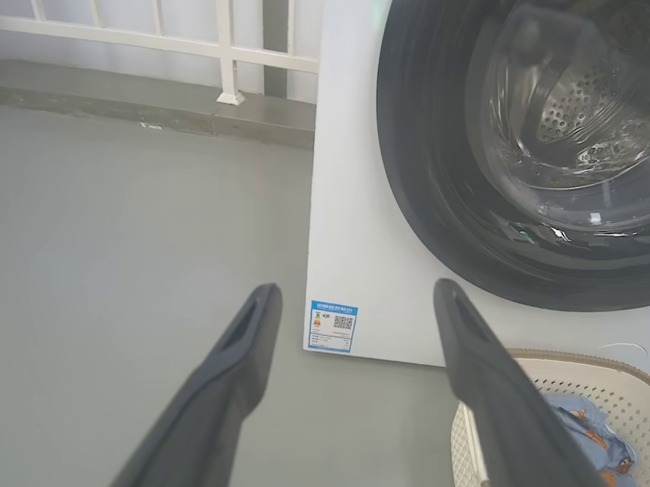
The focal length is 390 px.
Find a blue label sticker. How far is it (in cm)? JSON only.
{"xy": [332, 317], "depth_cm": 53.1}
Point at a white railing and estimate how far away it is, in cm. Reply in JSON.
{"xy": [259, 55], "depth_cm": 103.9}
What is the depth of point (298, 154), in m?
1.103
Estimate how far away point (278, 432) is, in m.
0.504
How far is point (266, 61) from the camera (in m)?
1.052
